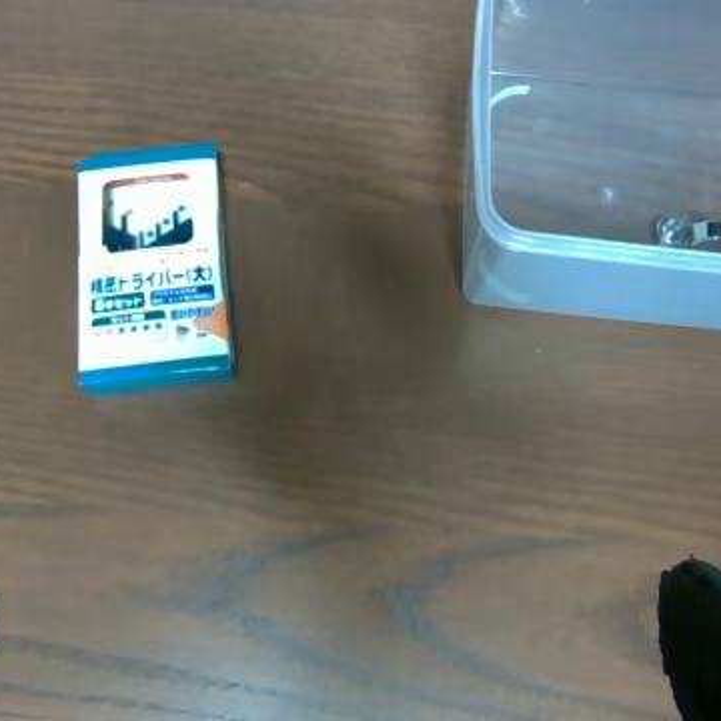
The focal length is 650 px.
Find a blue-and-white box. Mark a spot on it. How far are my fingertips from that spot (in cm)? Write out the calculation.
Where the fingertips would meet: at (338, 591), depth ≈ 9.5 cm
Blue-and-white box: at (155, 339), depth ≈ 32.9 cm
Ahead = object depth − fingertip depth = 32.9 − 9.5 = 23.4 cm
Right of the fingertips ≈ -9.5 cm
Down from the fingertips ≈ -4.5 cm
Total distance = √(ahead² + right² + down²) = √(23.4² + (-9.5)² + (-4.5)²) = 25.7 cm
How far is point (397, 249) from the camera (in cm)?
37.2
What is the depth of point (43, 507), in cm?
32.4
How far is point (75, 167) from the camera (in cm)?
38.5
